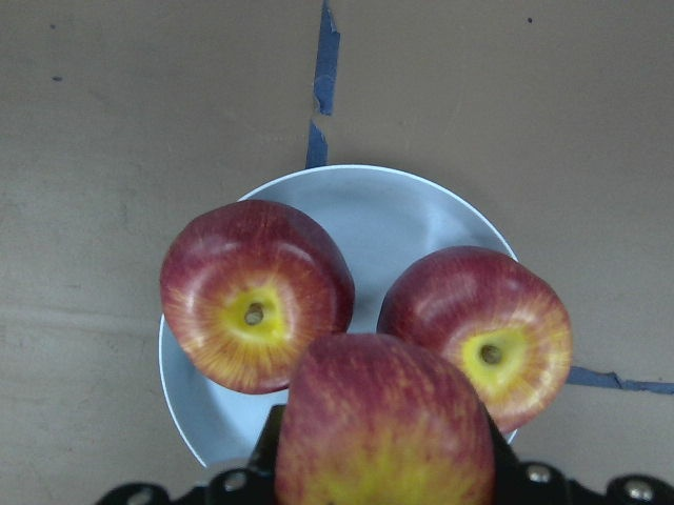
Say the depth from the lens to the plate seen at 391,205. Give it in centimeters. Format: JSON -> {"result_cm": 24}
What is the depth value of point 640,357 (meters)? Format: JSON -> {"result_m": 0.26}
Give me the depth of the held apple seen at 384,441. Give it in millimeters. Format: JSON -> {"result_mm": 106}
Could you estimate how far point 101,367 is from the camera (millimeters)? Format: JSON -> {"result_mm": 255}
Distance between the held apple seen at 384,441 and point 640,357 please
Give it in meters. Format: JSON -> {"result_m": 0.21}
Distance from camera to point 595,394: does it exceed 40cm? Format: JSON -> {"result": false}
